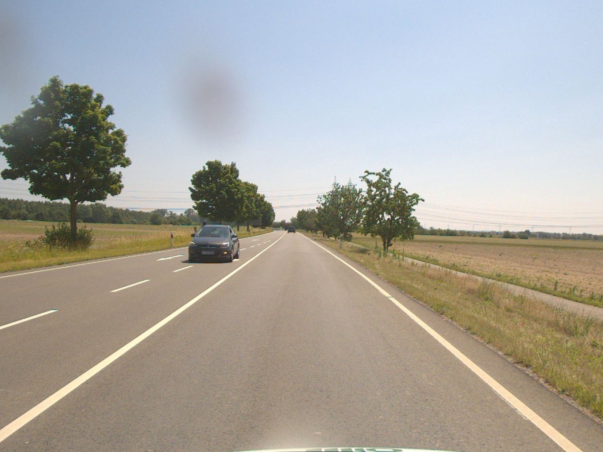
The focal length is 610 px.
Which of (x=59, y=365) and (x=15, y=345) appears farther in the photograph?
(x=15, y=345)

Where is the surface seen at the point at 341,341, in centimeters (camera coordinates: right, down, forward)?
(54, 148, 819)

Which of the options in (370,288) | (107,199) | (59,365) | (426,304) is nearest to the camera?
(59,365)

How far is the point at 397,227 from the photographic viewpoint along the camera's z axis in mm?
39901

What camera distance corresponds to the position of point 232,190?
77.7m

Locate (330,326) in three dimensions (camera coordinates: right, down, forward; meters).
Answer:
(0.45, 1.50, 9.54)

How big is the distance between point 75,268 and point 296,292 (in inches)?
399

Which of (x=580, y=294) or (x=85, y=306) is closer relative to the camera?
(x=85, y=306)

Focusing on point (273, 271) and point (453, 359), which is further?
point (273, 271)

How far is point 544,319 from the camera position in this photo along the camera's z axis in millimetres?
11026

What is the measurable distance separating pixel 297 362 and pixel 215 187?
71739mm

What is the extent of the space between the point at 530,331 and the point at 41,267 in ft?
57.7

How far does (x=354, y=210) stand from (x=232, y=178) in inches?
700

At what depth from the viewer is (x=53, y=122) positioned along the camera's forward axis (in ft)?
103

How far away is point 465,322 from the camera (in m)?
9.73

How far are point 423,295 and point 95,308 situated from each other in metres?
6.79

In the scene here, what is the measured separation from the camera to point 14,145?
30.9 metres

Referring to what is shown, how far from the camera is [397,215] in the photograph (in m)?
38.4

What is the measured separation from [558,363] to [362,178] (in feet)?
112

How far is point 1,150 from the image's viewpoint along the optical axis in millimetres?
30609

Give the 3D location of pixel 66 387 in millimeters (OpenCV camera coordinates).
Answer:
(-2211, 1449, 5818)

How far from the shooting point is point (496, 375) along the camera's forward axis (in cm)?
635

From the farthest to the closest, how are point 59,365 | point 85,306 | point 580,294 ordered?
point 580,294
point 85,306
point 59,365
